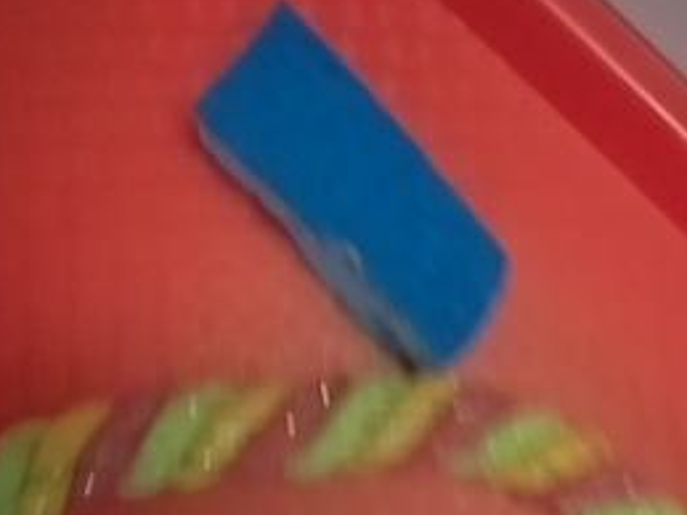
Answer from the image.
- how far is it pixel [86, 213] to the blue sponge at [354, 219]
Roughly is fine.
- 52mm
- How far from the camera would you say the blue sponge at [354, 219] is? Roughly is fine.
- 170mm
- Estimate depth: pixel [91, 285]. Roughly is fine.
- 175mm
- What is the depth value of pixel [152, 107]? Roughly is fine.
- 184mm
- Along the viewing direction, how far away is pixel [115, 359]? Roughly is fine.
- 172mm
